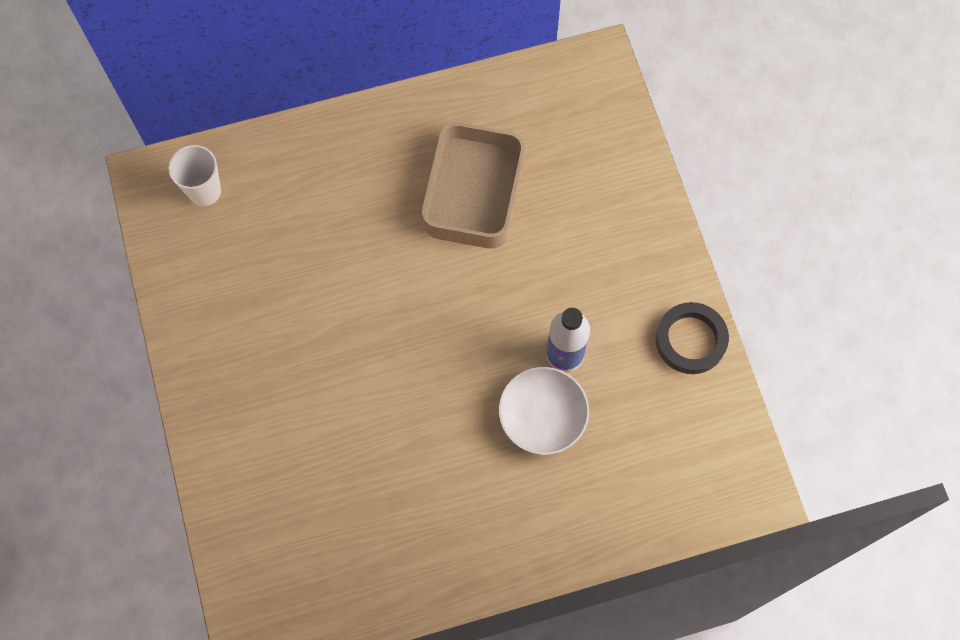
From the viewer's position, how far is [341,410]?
6.475 feet

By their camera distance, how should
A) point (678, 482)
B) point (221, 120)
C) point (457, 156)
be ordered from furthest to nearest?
point (221, 120) > point (457, 156) > point (678, 482)

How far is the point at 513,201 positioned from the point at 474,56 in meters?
0.84

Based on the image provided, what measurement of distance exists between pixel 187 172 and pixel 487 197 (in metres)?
0.48

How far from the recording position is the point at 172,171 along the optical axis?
2.01 meters

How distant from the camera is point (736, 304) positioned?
112.31 inches

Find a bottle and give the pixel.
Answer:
[567, 340]

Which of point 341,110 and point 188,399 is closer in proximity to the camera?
point 188,399

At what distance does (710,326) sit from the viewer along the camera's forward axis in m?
2.01

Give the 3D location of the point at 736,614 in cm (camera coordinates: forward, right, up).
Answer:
(239.3, 47.6, -54.7)

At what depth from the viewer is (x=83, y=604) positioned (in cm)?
264.5

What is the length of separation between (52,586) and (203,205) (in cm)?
102.9

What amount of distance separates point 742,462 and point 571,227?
0.46 metres

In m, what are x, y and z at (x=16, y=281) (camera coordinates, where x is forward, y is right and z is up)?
(2.876, -1.034, 0.086)

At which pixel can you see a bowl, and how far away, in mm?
[544,410], 1968 mm

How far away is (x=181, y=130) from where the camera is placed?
272.5 centimetres

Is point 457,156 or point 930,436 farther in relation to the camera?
point 930,436

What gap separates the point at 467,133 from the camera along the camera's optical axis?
209.7 centimetres

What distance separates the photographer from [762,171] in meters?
2.96
